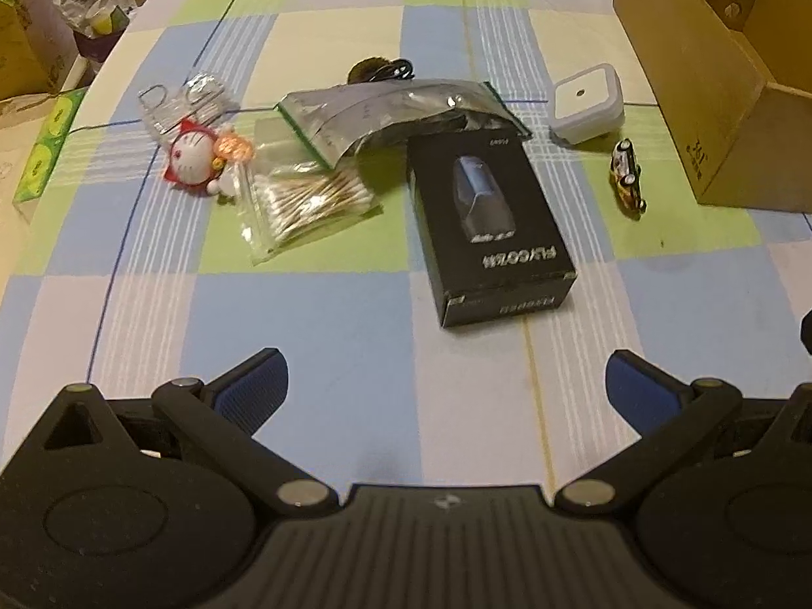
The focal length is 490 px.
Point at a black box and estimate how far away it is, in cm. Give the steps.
Position in the image: (493, 224)
Edge pixels: (421, 235), (550, 209)
Size in pixels = sqrt((550 - 421)^2 + (235 - 209)^2) = 132 px
True size: about 8.0 cm
Distance from the camera = focal length * true size / size in pixels = 490 * 8.0 / 132 = 29.7 cm
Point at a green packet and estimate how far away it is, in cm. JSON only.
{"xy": [50, 140], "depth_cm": 60.6}
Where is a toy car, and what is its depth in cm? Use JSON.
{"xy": [628, 176], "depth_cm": 34.1}
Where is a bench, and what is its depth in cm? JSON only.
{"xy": [330, 328], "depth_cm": 28.8}
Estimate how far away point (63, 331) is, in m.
0.263
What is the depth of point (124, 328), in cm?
27.3
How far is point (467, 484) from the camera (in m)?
0.239
